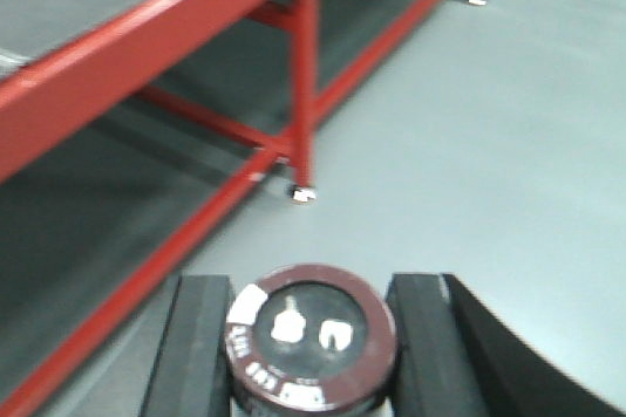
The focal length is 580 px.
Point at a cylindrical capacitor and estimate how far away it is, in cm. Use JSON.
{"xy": [311, 333], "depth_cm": 11.0}
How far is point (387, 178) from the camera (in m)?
1.662
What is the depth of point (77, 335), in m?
1.193
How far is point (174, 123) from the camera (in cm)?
182.5
